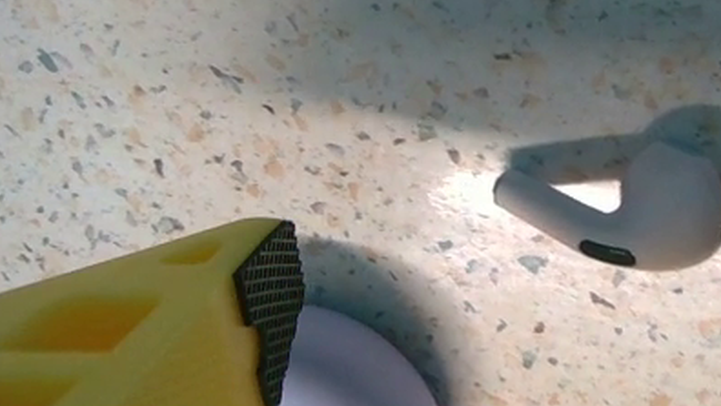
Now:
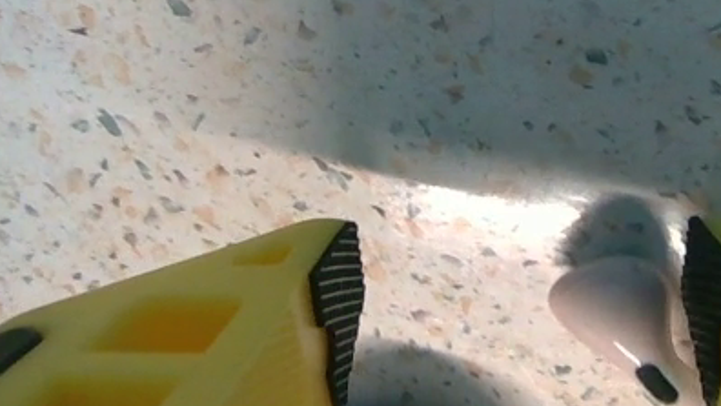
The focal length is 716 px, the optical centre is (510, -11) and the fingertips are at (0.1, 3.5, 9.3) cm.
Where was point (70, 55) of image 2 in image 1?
[10, 3]
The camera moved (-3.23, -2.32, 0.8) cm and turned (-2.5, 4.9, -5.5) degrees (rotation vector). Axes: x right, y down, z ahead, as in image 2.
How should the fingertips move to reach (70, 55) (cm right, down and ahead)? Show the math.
Same point in image 1: (10, 3)
Lens distortion: small
Without the rotation = (10, 3) rotated by (2.5, -4.9, 5.5) degrees = (-85, -83)
Disparity in x = -85 - 70 = -155 px
Pixels from centre = -85 - 510 = -595 px
Depth = (focal length * move right - pixels from centre * move ahead) / disparity = (716 * (-3.23) - (-595) * 0.8) / (-155) = (-2312.68 - (-476)) / (-155) = -1836.68 / (-155) = 11.8 cm
Right of the camera = (x - centre x) * depth / focal length = (70 - 510) * 11.8 / 716 = -7.3 cm
Down from the camera = (y - centre y) * depth / focal length = (55 - (-11)) * 11.8 / 716 = 1.1 cm
From the fingertips = (right, down, depth) - fingertips = (-7.3, 1.1, 11.8) - (0.1, 3.5, 9.3) = (-7.4, -2.4, 2.5) cm
Would closing now pinch that exact spot? no
